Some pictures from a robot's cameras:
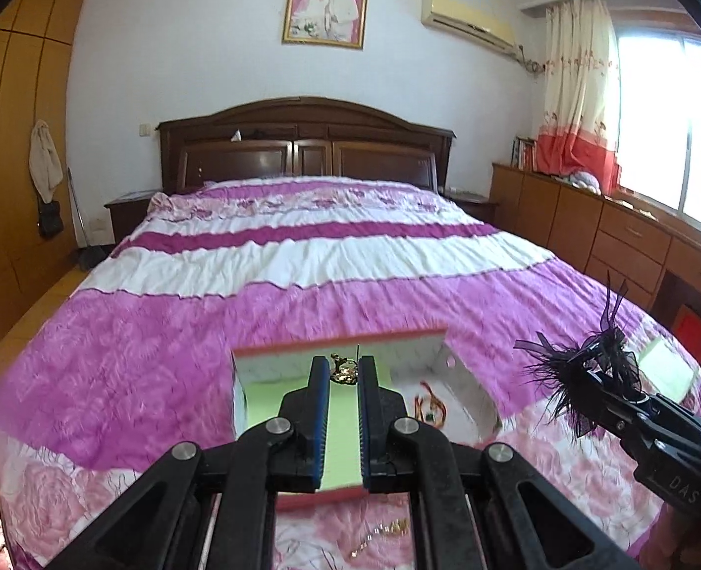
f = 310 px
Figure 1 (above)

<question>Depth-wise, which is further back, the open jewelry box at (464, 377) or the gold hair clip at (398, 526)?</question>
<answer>open jewelry box</answer>
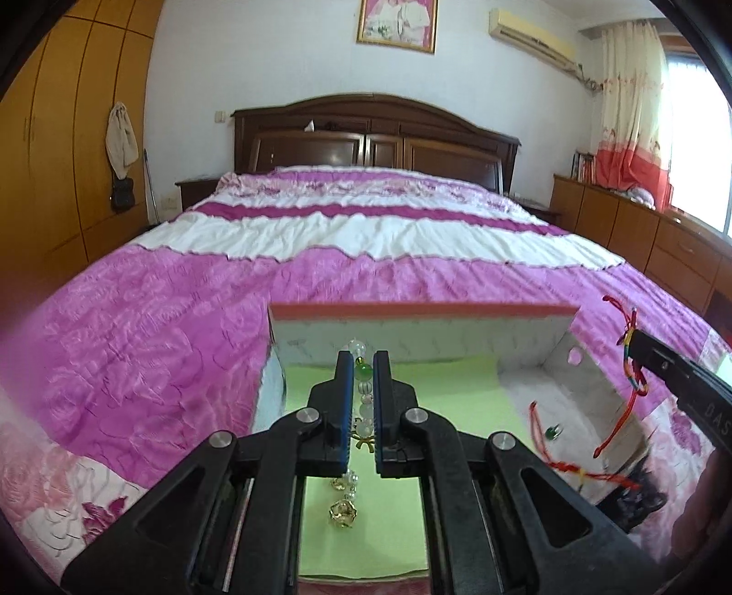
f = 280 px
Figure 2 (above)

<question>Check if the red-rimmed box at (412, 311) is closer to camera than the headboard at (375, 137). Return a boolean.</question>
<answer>True</answer>
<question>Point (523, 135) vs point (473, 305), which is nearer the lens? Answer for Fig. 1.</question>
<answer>point (473, 305)</answer>
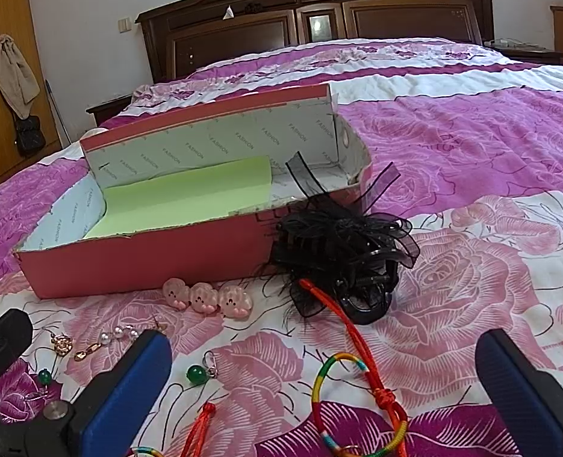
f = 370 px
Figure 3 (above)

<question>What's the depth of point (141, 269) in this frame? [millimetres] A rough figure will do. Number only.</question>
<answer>231</answer>
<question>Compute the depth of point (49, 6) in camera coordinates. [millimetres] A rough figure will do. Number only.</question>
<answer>1779</answer>
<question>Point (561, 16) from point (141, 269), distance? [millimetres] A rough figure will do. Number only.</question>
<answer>2517</answer>
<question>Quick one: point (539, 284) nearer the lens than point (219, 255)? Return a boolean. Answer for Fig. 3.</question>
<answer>True</answer>
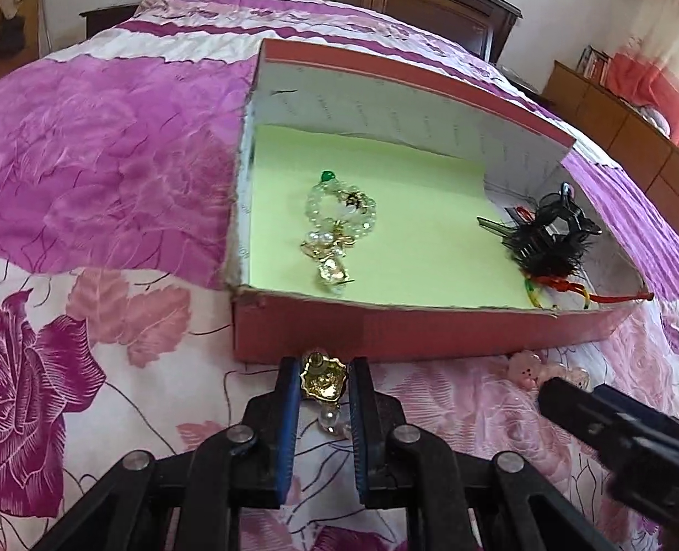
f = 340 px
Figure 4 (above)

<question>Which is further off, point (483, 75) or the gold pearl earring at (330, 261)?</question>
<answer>point (483, 75)</answer>
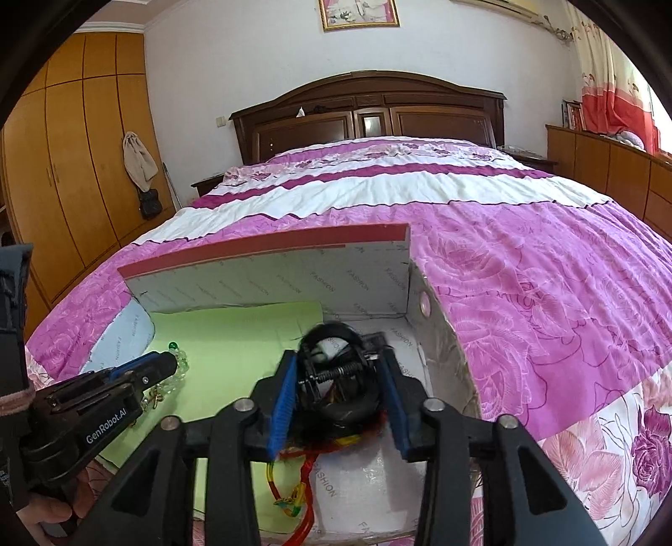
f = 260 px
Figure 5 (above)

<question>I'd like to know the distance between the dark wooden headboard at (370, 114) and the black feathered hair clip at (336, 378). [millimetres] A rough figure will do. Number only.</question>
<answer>1827</answer>
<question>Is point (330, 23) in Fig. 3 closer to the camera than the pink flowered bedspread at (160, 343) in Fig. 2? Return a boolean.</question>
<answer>False</answer>
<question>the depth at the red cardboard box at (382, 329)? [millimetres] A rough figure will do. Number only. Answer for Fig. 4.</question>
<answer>115</answer>
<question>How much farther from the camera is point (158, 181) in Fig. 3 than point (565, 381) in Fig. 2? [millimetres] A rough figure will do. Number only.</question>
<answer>156</answer>
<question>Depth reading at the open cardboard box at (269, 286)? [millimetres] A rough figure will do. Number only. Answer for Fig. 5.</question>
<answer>193</answer>
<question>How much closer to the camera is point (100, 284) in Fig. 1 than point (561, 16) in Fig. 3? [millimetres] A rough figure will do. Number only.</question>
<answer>937</answer>
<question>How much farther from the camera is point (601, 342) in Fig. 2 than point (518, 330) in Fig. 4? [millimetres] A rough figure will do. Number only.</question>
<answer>140</answer>
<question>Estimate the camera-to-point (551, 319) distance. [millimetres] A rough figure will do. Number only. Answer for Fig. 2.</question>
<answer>210</answer>
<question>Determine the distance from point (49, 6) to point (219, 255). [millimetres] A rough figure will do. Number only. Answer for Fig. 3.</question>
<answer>2653</answer>
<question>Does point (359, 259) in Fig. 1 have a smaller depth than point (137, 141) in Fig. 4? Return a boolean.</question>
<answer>False</answer>
